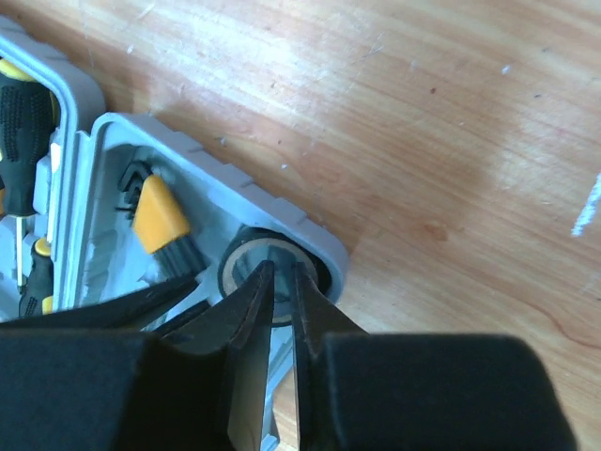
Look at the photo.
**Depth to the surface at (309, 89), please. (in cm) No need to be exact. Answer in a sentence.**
The depth of the surface at (309, 89) is 13 cm.

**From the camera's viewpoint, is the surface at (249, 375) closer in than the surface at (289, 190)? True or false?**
True

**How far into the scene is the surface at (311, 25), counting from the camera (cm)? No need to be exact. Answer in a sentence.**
The distance from the camera to the surface at (311, 25) is 12 cm.

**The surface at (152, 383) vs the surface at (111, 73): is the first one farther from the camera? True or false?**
False

